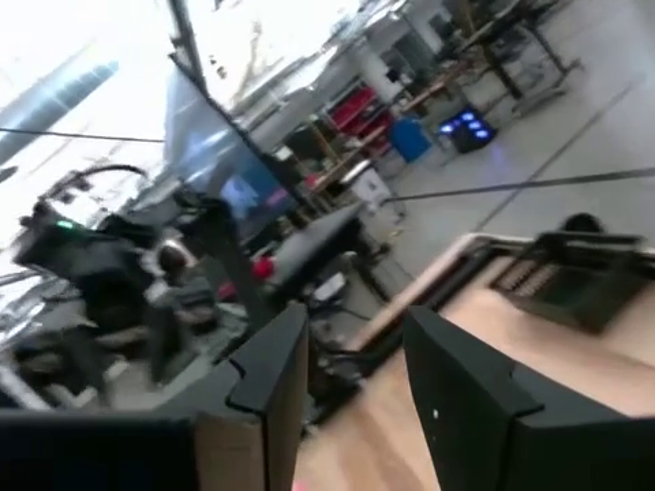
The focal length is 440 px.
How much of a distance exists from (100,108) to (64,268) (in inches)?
149.48

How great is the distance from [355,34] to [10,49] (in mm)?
3171

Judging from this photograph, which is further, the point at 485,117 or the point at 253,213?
the point at 485,117

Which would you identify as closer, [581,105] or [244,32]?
[581,105]

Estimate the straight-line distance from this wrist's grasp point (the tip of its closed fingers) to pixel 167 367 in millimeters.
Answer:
340

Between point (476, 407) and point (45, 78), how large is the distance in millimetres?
4161

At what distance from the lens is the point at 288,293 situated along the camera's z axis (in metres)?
1.140

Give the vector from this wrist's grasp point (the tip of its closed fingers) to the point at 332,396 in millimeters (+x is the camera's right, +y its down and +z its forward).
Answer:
(-1, 223, 604)

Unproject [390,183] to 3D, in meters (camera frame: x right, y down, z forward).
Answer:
(0.801, -0.788, 5.686)

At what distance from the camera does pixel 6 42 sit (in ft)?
9.926

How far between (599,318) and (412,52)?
5139 millimetres

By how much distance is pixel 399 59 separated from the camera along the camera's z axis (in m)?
5.007

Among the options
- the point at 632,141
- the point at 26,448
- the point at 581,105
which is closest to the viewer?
the point at 26,448

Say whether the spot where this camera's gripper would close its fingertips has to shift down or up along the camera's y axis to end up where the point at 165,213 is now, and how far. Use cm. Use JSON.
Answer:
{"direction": "up", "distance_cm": 6.5}

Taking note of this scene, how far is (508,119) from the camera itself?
16.351ft

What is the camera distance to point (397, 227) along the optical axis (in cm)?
466.1

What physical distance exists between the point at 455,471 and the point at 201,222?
72.4 centimetres

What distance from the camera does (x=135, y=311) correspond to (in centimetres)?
42.0

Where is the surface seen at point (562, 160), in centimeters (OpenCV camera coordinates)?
(172.7, -62.6, 330.0)

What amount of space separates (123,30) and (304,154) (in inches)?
83.27

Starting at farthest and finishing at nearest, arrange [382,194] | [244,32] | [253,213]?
[382,194], [244,32], [253,213]

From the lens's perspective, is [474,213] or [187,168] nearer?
[187,168]

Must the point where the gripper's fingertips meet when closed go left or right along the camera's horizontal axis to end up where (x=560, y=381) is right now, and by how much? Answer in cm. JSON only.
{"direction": "right", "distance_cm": 22.7}

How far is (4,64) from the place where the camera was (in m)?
3.118

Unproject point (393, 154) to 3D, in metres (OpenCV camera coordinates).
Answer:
(0.810, -1.117, 5.513)

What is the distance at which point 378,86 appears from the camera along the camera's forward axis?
199.53 inches

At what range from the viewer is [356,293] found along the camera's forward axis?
363.8 cm
